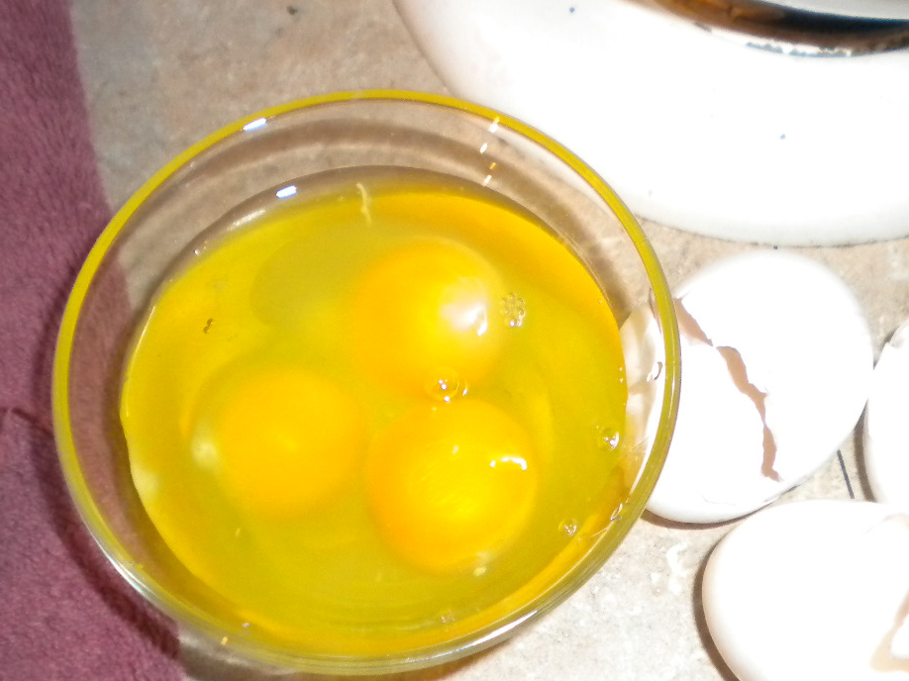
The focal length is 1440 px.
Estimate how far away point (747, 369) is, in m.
0.258
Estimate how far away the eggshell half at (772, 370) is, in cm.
28.0
